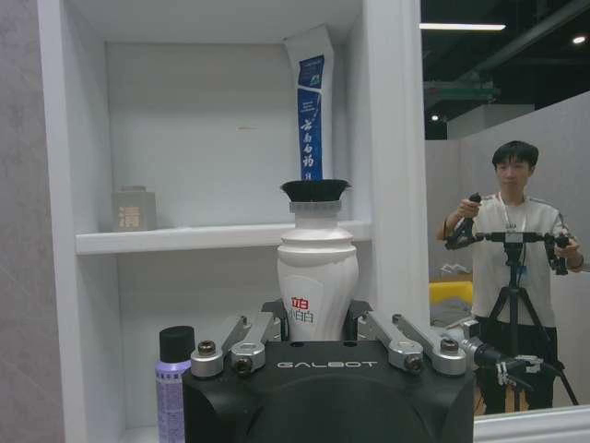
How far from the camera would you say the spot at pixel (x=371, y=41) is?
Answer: 32.2cm
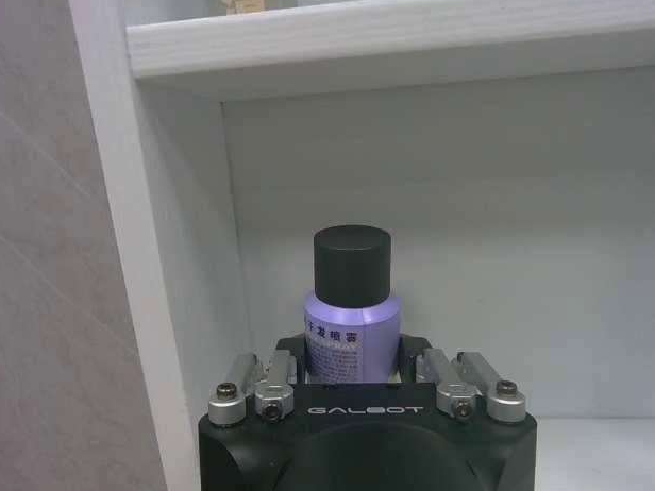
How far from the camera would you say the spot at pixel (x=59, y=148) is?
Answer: 27.3cm
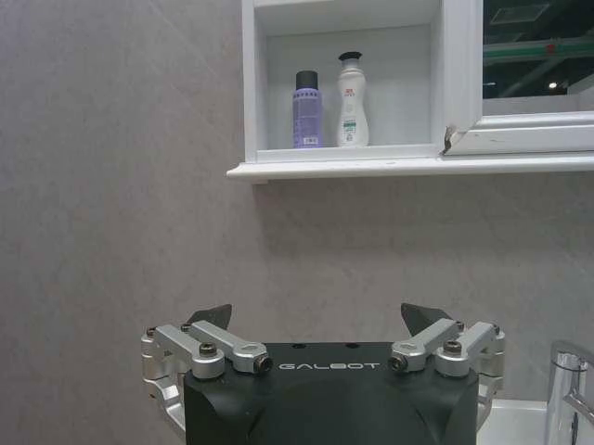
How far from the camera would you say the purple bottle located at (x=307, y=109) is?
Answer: 55.4cm
